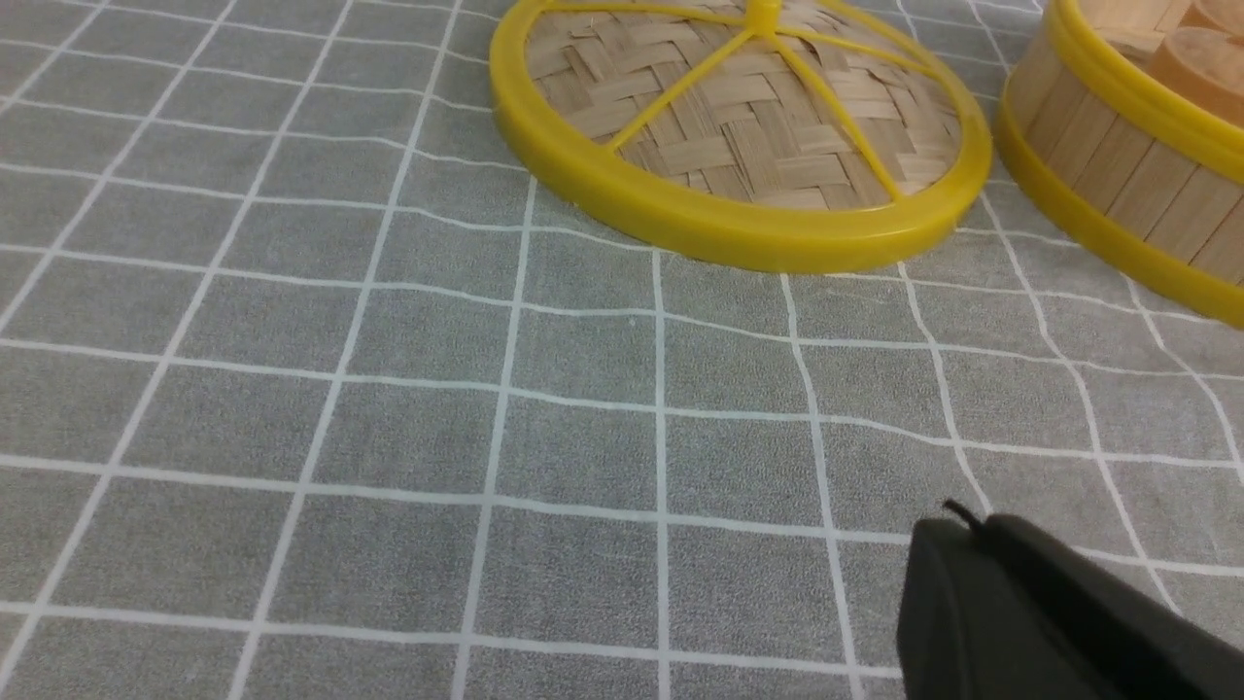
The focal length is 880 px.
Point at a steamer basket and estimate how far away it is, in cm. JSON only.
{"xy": [753, 129], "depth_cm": 34.0}
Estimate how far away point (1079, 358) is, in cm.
31.8
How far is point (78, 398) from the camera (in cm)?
24.0
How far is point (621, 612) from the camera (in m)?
0.222
